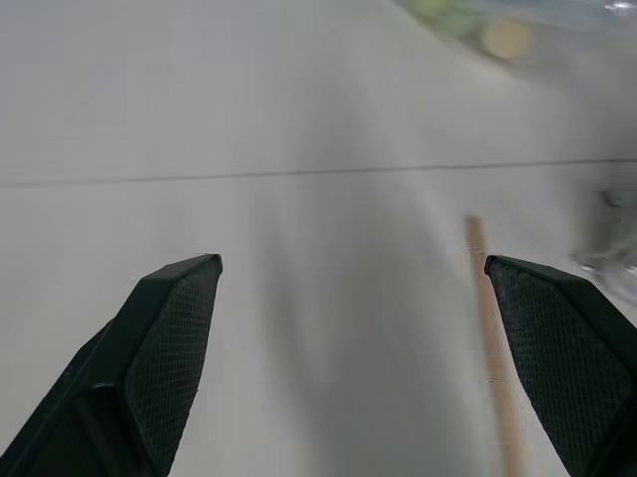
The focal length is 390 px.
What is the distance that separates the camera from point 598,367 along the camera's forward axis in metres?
0.06

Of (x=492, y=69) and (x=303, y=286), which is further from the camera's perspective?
(x=492, y=69)

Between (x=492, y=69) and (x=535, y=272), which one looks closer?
(x=535, y=272)

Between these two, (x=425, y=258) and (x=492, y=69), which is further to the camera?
(x=492, y=69)

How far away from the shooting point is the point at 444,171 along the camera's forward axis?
0.25m

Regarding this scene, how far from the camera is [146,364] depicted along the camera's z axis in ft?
0.20

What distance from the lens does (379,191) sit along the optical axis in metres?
0.24

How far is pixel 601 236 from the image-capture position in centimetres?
22.5

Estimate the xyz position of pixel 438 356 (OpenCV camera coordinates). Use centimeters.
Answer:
(5.9, 5.7, 19.3)

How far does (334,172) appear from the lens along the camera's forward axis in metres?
0.25

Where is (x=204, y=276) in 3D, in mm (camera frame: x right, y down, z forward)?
(-26, 8, 92)

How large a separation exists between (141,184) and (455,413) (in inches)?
8.31

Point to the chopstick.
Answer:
(490, 333)

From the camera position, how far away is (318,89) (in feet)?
0.93

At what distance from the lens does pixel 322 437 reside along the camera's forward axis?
173mm

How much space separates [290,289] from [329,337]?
3.2 centimetres

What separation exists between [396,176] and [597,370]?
19.5cm

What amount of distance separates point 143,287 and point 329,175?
18.3 cm
